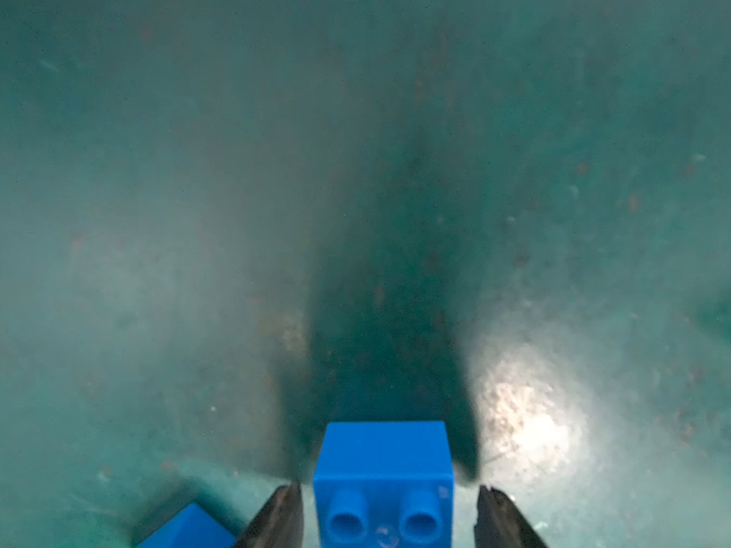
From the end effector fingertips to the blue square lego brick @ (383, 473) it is 23 millimetres.
